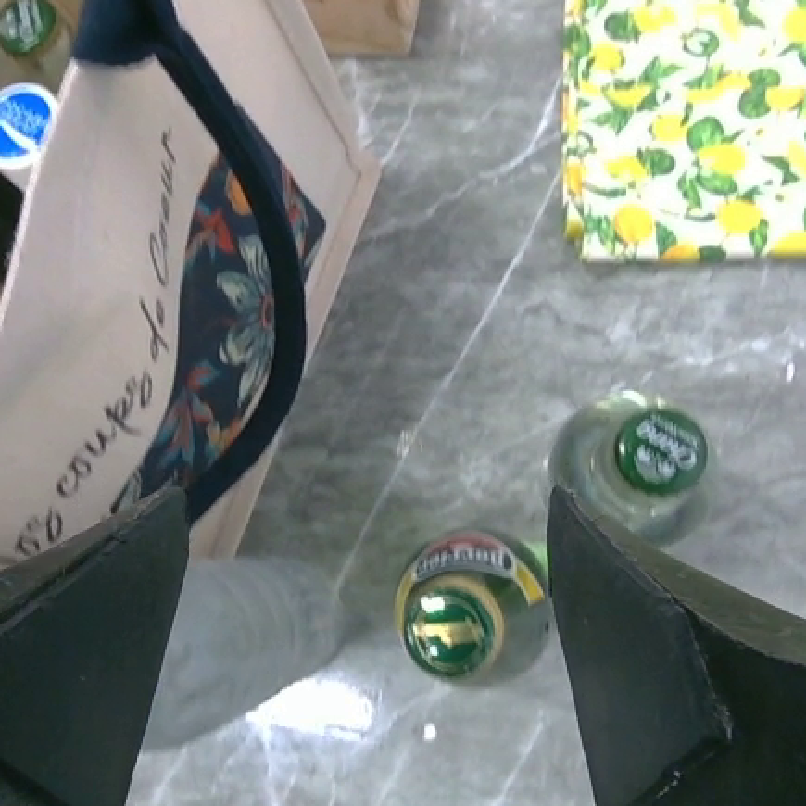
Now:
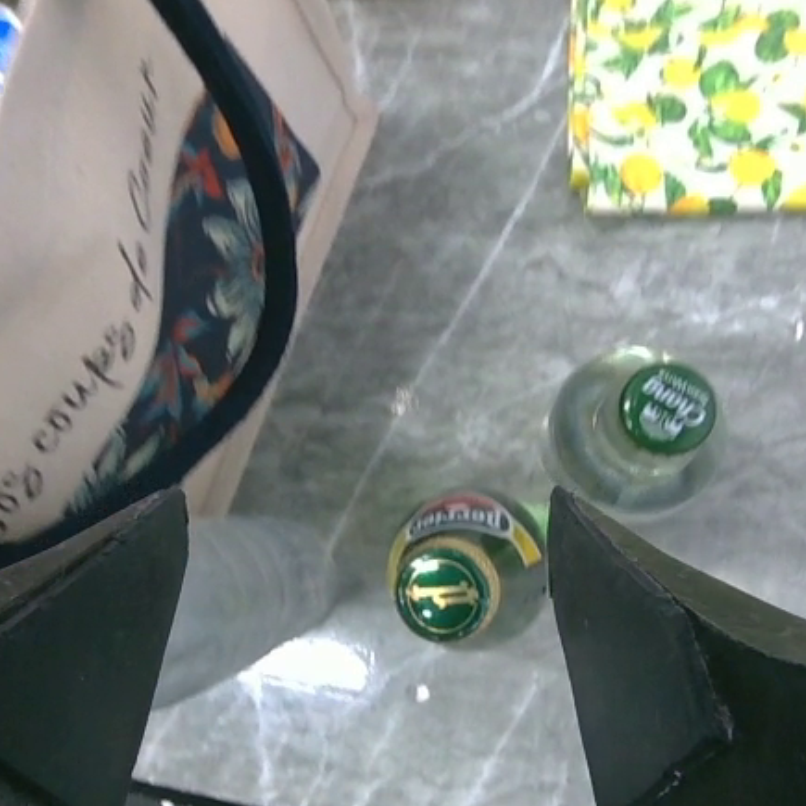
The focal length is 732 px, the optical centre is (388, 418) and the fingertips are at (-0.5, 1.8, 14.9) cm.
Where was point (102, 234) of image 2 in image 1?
[125, 292]
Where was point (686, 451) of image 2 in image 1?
[680, 491]
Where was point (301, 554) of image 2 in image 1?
[309, 594]
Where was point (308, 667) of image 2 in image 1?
[316, 710]
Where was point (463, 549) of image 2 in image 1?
[468, 588]
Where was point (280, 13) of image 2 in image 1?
[288, 79]
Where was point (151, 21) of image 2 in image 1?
[170, 95]
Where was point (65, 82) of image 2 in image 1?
[94, 154]
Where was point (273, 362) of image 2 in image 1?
[283, 408]
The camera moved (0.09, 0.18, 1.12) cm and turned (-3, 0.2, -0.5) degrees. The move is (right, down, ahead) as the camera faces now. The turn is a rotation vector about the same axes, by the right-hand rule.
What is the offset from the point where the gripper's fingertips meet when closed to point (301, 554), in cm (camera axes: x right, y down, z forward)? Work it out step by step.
Match in image 1: (309, 594)
Lens distortion: small
Without the rotation = (309, 594) rotated by (3, -0.2, 0.5) degrees = (306, 553)
Shift in x = 306 − 301 = 5 px, too small to triangulate
Depth ≈ 33.6 cm
Right of the camera = (x − centre x) × depth ÷ focal length = (301 − 388) × 33.6 ÷ 732 = -4.0 cm
Down from the camera = (y − centre y) × depth ÷ focal length = (554 − 418) × 33.6 ÷ 732 = 6.2 cm
Offset = (right, down, depth) − fingertips = (-4.0, 6.2, 33.6) − (-0.5, 1.8, 14.9) = (-3.5, 4.4, 18.7) cm
Would the fingertips close on that exact spot? no
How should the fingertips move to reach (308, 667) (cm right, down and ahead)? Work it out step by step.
Match in image 1: (316, 710)
Lens distortion: small
Without the rotation = (316, 710) rotated by (3, -0.2, 0.5) degrees = (312, 666)
Shift in x = 312 − 308 = 4 px, too small to triangulate
Depth ≈ 38.2 cm
Right of the camera = (x − centre x) × depth ÷ focal length = (308 − 388) × 38.2 ÷ 732 = -4.2 cm
Down from the camera = (y − centre y) × depth ÷ focal length = (667 − 418) × 38.2 ÷ 732 = 13.0 cm
Offset = (right, down, depth) − fingertips = (-4.2, 13.0, 38.2) − (-0.5, 1.8, 14.9) = (-3.7, 11.2, 23.3) cm
Would the fingertips close on that exact spot? no
